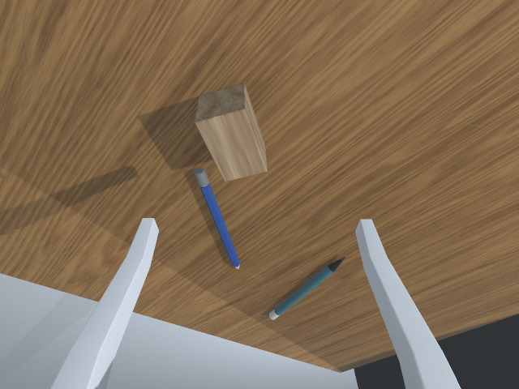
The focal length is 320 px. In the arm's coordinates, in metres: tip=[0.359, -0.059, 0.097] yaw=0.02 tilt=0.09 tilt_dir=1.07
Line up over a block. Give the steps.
Block: at (231, 132)
Spot straight below the gripper: (252, 138)
Gap right in the image ~ -0.013 m
Gap up in the image ~ 0.005 m
Image right, in the arm's axes = (cos(yaw), sin(yaw)) = (cos(0.02), sin(0.02)) = (1.000, 0.020)
Image up, in the arm's axes = (-sin(yaw), cos(yaw)) = (-0.020, 1.000)
Move = gap right * image right + gap up * image up = -0.013 * (1.000, 0.020) + 0.005 * (-0.020, 1.000) = (-0.013, 0.005) m
Goal = tip + move = (0.359, -0.059) + (-0.013, 0.005) = (0.346, -0.054) m
Distance to move = sqrt((-0.013)**2 + 0.005**2) = 0.014 m
Lined up already (within 0.02 m)? 0.014 < 0.02, so yes
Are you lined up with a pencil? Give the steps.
Pencil: at (216, 215)
Spot straight below the gripper: (252, 138)
Gap right in the image ~ -0.030 m
Gap up in the image ~ -0.092 m
Image right, in the arm's axes = (cos(yaw), sin(yaw)) = (cos(0.02), sin(0.02)) = (1.000, 0.020)
Image up, in the arm's axes = (-sin(yaw), cos(yaw)) = (-0.020, 1.000)
Move = gap right * image right + gap up * image up = -0.030 * (1.000, 0.020) + (-0.092) * (-0.020, 1.000) = (-0.028, -0.093) m
Goal = tip + move = (0.359, -0.059) + (-0.028, -0.093) = (0.331, -0.152) m
Distance to move = sqrt((-0.028)**2 + (-0.093)**2) = 0.097 m
Lined up (within 0.02 m)? 0.097 >= 0.02, so no
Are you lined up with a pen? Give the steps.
Pen: at (306, 288)
Spot straight below the gripper: (252, 138)
Gap right in the image ~ 0.059 m
Gap up in the image ~ -0.221 m
Image right, in the arm's axes = (cos(yaw), sin(yaw)) = (cos(0.02), sin(0.02)) = (1.000, 0.020)
Image up, in the arm's axes = (-sin(yaw), cos(yaw)) = (-0.020, 1.000)
Move = gap right * image right + gap up * image up = 0.059 * (1.000, 0.020) + (-0.221) * (-0.020, 1.000) = (0.063, -0.220) m
Goal = tip + move = (0.359, -0.059) + (0.063, -0.220) = (0.422, -0.279) m
Distance to move = sqrt(0.063**2 + (-0.220)**2) = 0.229 m
Lined up (within 0.02 m)? 0.229 >= 0.02, so no
